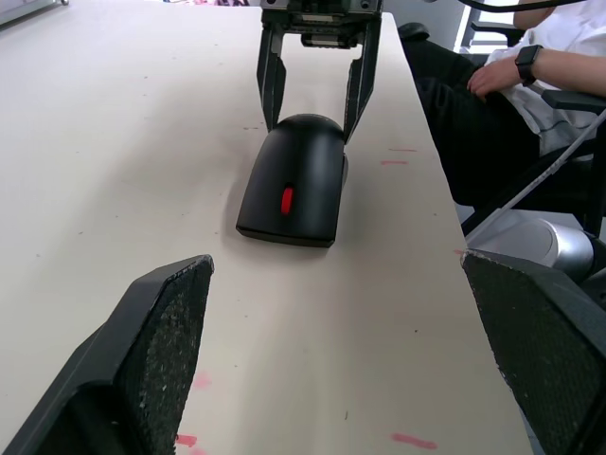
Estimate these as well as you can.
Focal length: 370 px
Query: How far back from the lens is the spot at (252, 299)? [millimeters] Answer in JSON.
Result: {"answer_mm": 194}
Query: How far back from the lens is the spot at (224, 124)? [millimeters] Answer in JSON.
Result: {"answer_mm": 333}
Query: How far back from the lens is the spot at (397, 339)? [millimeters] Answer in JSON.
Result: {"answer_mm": 175}
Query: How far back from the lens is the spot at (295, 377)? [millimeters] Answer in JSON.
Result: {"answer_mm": 162}
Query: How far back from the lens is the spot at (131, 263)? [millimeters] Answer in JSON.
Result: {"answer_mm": 212}
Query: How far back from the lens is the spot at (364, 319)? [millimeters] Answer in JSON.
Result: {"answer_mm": 184}
